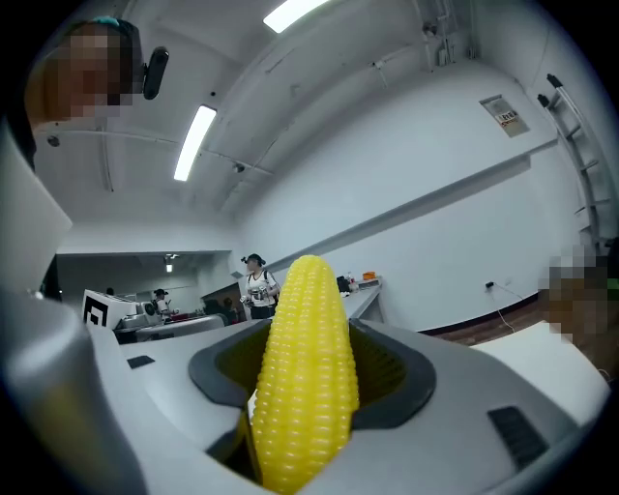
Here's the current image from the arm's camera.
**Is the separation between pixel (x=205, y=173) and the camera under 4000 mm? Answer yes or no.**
yes

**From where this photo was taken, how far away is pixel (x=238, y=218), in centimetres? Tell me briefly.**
The distance between the lens and pixel (x=238, y=218) is 326.7 cm.

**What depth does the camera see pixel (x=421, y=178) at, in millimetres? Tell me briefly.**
Relative to the camera, pixel (x=421, y=178) sits at a depth of 1169 mm.

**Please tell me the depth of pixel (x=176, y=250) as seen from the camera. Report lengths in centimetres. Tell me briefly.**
Pixel (x=176, y=250) has a depth from the camera of 220.8 cm.

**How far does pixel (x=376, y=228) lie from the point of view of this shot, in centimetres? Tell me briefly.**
In camera coordinates, pixel (x=376, y=228) has a depth of 156.8 cm.

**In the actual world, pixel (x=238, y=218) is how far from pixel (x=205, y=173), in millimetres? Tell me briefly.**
In the real scene, pixel (x=238, y=218) and pixel (x=205, y=173) are separated by 1282 mm, point to point.

